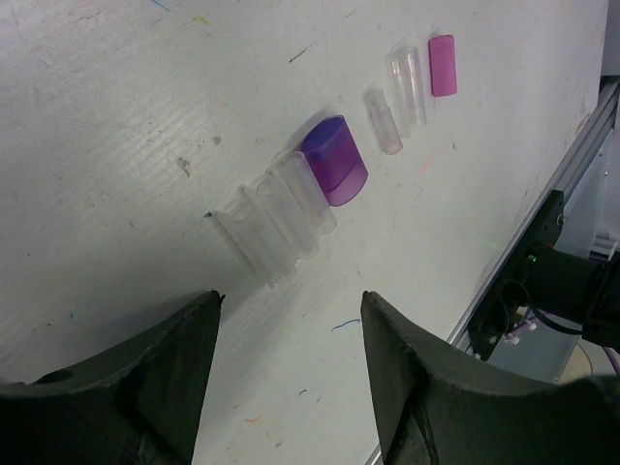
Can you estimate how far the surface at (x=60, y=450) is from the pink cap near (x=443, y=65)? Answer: 22.4 cm
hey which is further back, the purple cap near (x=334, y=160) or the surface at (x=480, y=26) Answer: the surface at (x=480, y=26)
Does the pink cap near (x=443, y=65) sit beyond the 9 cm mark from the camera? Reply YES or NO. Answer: YES
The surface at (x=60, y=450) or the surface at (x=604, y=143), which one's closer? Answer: the surface at (x=60, y=450)
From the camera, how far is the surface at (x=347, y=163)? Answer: 16.2 cm
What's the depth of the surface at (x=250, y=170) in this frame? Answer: 14.7 cm
